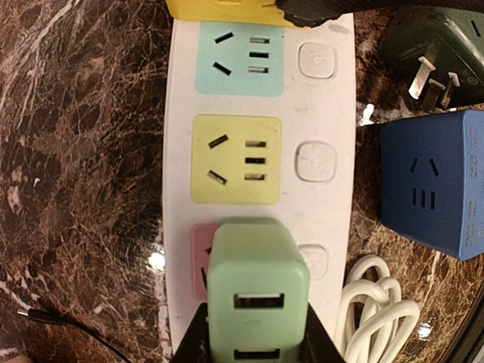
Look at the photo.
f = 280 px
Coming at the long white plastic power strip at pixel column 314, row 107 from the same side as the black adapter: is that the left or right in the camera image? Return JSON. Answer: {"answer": "right"}
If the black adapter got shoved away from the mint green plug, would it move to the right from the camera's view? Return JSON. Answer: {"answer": "yes"}
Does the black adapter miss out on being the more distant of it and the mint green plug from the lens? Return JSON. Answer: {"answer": "no"}
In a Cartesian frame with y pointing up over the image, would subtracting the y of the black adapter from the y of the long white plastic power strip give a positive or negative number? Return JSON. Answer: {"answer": "negative"}
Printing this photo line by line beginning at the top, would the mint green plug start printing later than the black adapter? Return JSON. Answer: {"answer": "yes"}
